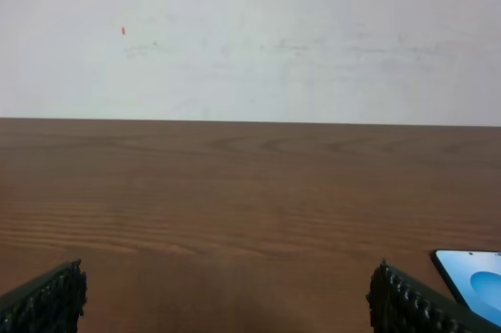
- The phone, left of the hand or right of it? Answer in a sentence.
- To reach the phone, the hand has to go right.
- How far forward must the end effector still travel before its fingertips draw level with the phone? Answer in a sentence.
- Projected onto the approach axis, the distance from the fingertips to the phone comes to 14.0 cm.
